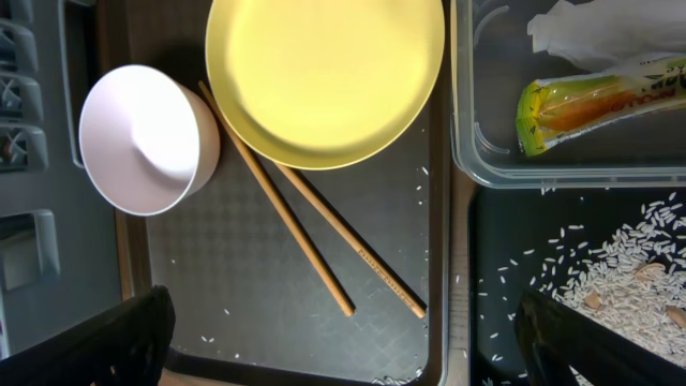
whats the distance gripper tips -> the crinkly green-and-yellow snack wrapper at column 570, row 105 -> 8.3 inches from the fingertips.
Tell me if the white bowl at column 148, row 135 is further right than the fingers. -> no
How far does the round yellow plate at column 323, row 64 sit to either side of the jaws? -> 0.6 inches left, roughly.
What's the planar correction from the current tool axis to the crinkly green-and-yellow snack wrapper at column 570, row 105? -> Move 5.7 inches right and 1.2 inches up.
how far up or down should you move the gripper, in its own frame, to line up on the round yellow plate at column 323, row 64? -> The round yellow plate at column 323, row 64 is 1.9 inches up.
